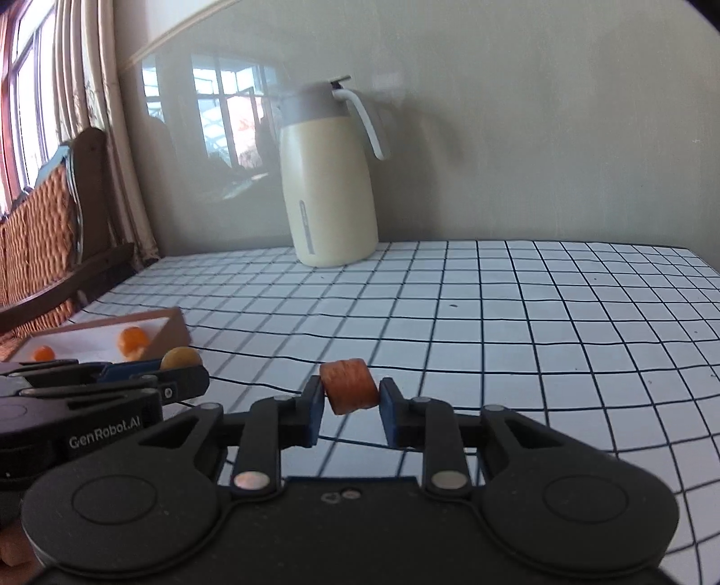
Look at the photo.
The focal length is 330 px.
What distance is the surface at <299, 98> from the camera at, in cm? about 39.7 cm
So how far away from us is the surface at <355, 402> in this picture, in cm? about 13.7 cm
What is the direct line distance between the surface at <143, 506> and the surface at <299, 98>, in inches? about 19.0 in
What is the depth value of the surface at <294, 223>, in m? about 0.488 m
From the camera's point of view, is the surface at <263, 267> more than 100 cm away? no
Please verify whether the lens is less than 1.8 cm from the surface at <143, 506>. no
